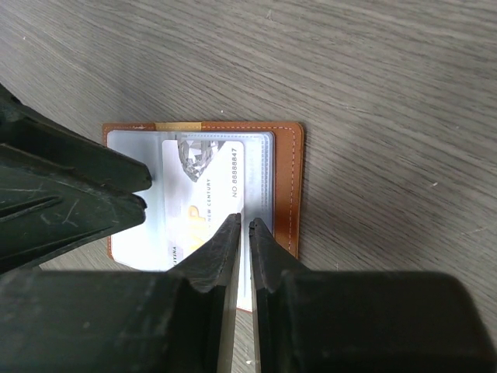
Is the pale credit card located at (204,174) at a distance of less than 1.9 cm from the tips of the gripper fingers? no
